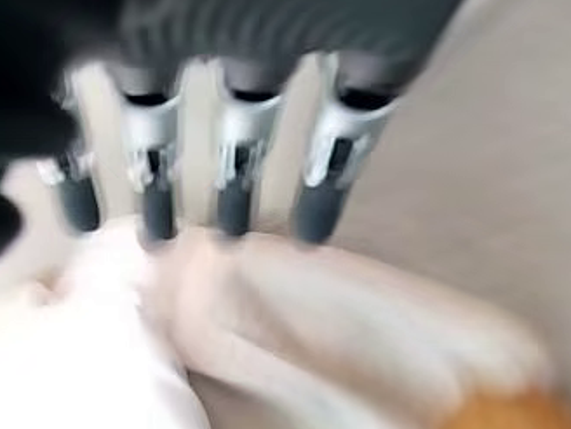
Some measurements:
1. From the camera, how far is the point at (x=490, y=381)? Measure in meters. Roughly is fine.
0.57 meters
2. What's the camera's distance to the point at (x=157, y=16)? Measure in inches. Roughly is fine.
3 inches
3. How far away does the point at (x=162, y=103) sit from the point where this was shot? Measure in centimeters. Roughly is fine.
14 centimeters
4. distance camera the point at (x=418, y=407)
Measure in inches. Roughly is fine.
22 inches
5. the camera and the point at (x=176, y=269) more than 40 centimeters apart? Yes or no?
Yes
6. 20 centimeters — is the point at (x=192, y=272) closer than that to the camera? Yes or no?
No
